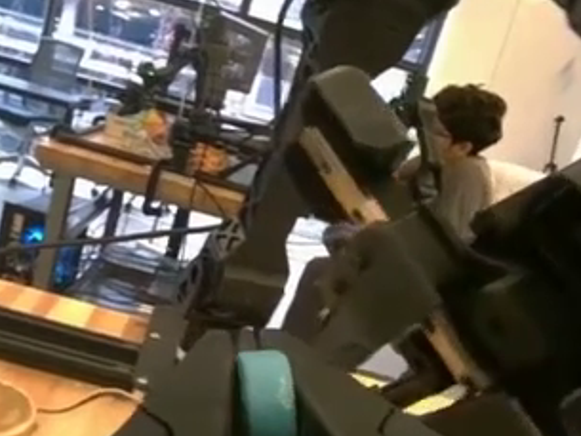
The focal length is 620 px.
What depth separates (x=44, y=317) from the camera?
627mm

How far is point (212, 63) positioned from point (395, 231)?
2014 millimetres

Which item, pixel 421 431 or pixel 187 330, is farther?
pixel 187 330

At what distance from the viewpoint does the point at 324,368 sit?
0.292ft

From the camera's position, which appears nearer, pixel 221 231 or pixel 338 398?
pixel 338 398

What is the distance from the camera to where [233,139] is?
203.5cm

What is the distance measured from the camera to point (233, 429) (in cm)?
7.7

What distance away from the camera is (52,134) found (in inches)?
76.55

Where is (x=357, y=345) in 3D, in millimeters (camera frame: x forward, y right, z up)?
(179, 18, -36)

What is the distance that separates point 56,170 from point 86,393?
1.343 meters

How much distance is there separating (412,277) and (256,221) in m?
0.346

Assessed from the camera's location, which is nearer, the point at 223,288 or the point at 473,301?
the point at 473,301

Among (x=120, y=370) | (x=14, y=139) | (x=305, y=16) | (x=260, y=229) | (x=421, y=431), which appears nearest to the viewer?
(x=421, y=431)

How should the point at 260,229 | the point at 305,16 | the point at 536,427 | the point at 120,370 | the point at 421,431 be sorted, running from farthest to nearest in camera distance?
the point at 120,370, the point at 260,229, the point at 305,16, the point at 536,427, the point at 421,431

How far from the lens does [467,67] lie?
11.866 ft

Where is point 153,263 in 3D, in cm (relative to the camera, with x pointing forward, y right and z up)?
(268.2, -61.3, -20.3)

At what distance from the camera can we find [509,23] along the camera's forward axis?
3.568 metres

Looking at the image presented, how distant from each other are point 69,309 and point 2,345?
5.84 inches

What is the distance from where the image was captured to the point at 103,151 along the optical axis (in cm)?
189.1

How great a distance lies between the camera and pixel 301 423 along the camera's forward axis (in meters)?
0.078

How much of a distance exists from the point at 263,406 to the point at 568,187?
97 millimetres

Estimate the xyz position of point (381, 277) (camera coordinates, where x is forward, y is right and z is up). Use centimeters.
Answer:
(17.7, 2.5, -1.7)

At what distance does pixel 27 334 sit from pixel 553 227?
54.0 centimetres
